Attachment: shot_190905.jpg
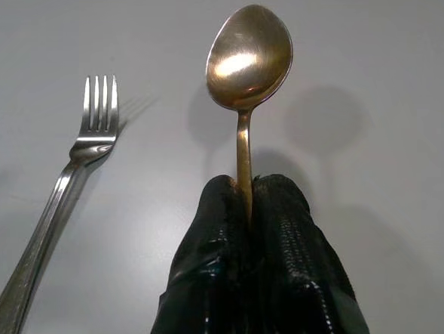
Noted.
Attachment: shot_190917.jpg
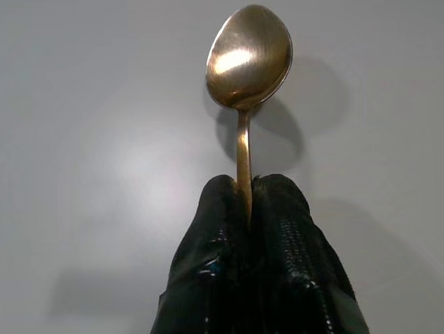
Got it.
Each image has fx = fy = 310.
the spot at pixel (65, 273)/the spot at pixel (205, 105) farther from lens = The spot at pixel (205, 105).
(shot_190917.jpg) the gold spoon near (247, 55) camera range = 0.118m.
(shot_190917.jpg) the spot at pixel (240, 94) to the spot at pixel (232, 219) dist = 0.061m.
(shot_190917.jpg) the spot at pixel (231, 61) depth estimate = 0.119m.
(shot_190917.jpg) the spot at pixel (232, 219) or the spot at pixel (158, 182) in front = The spot at pixel (232, 219).
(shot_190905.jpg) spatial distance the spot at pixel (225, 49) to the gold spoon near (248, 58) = 0.011m.
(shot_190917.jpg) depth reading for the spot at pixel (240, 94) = 0.118m.
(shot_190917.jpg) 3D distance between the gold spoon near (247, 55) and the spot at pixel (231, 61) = 0.007m.
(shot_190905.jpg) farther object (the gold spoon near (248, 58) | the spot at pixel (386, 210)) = The spot at pixel (386, 210).
